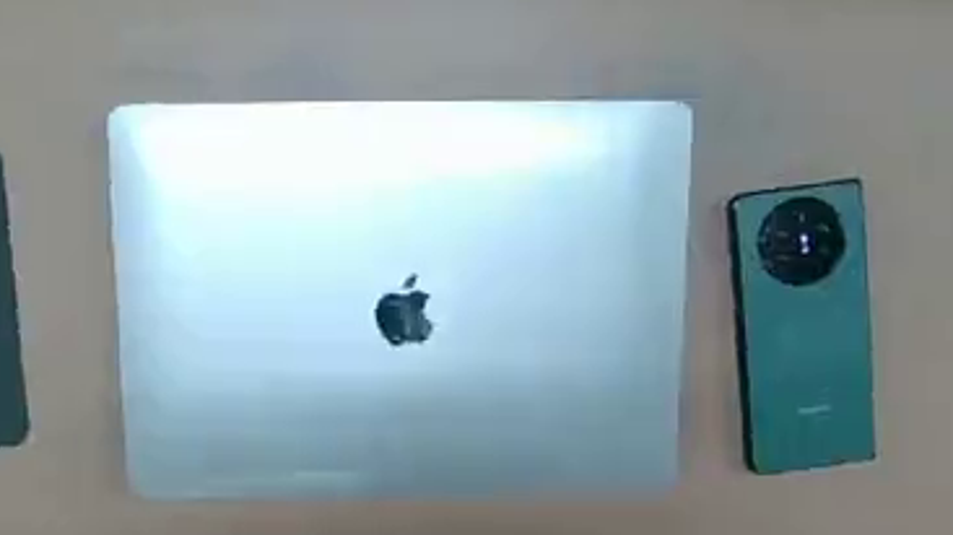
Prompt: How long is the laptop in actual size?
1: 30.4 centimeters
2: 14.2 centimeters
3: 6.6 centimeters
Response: 1

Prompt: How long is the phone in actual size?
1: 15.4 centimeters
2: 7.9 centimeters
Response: 1

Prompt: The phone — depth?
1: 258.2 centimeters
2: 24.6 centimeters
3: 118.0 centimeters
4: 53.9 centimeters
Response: 4

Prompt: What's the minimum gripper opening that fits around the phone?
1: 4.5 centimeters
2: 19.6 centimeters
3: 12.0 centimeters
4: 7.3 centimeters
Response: 4

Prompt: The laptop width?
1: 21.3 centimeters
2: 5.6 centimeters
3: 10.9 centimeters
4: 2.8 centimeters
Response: 1

